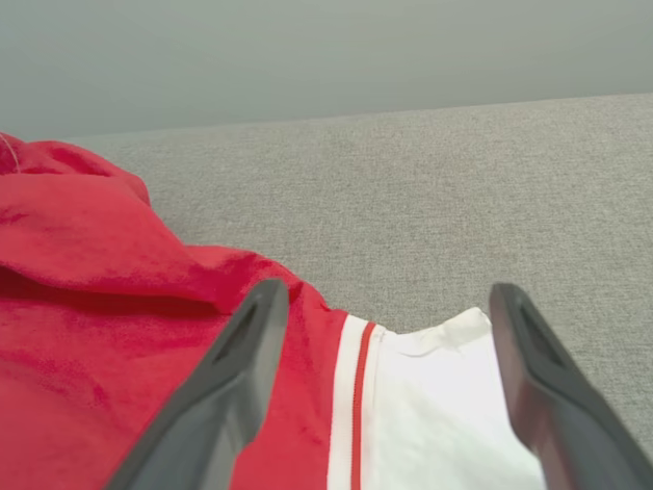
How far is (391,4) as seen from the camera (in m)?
0.55

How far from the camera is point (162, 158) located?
1.304ft

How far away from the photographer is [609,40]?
0.53 m

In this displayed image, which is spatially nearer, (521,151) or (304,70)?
(521,151)

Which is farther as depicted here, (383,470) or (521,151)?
(521,151)

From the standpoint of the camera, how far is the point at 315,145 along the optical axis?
0.38 metres

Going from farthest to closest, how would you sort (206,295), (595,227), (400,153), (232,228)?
(400,153)
(232,228)
(595,227)
(206,295)

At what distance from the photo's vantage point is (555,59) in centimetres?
55.3

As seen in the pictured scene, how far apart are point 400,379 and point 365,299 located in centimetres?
5.1

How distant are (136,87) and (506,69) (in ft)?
1.50

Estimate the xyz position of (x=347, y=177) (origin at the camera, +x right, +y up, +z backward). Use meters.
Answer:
(0.015, 0.044, -0.334)

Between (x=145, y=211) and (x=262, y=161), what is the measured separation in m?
0.15

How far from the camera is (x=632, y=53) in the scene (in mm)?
535

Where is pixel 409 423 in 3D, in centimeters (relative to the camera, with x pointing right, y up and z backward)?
(3.3, -7.1, -19.9)

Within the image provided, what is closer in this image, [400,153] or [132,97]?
[400,153]

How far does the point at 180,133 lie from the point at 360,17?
25.5cm

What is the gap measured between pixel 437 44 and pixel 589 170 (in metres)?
0.32

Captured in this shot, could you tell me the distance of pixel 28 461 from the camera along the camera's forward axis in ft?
0.55

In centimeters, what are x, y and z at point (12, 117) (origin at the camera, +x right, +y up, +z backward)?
(-43.1, 17.7, -73.5)

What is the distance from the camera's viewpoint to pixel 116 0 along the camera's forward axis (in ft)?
1.95

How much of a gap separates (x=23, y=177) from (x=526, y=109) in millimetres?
340

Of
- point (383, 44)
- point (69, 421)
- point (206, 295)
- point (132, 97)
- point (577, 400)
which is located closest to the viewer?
point (577, 400)

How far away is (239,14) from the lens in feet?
1.91
